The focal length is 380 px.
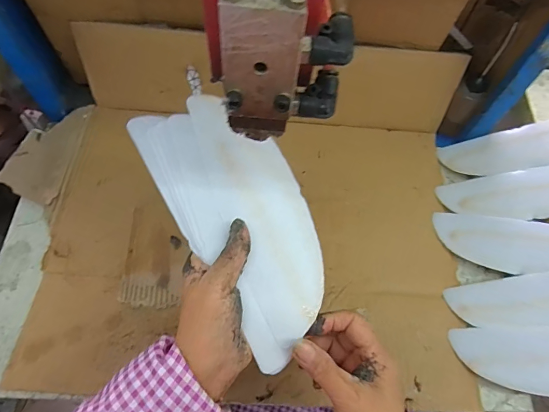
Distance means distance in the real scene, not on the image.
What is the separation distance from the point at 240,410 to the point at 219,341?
0.300 metres

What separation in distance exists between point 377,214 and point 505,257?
169mm

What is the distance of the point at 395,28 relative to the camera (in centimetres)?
49.0

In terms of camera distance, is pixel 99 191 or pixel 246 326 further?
pixel 99 191

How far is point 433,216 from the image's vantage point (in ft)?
1.759

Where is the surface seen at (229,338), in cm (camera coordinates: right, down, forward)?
(-3.3, 9.9, 28.7)

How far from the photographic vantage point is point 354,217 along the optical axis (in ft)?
1.764

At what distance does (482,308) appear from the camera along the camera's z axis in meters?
0.464

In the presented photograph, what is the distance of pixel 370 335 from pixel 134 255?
1.011ft

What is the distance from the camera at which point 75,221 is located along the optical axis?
51.0cm

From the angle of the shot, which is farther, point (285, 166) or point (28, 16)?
point (28, 16)

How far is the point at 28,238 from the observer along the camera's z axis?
50.5 cm

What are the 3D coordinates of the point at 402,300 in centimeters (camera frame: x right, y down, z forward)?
(16.3, 12.1, 48.5)

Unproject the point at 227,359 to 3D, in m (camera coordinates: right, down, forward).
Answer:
(-0.035, 0.116, 0.290)

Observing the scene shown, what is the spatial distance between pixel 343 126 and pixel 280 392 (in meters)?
0.391

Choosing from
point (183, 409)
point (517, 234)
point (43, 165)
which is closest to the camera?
point (183, 409)

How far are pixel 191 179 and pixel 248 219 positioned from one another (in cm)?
5.9

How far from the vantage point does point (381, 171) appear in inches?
22.55

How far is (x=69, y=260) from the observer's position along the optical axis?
0.487 meters

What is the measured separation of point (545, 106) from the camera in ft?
1.817

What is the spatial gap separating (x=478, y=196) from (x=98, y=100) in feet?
1.873

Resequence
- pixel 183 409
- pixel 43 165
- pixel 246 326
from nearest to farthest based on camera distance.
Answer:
pixel 183 409 → pixel 246 326 → pixel 43 165
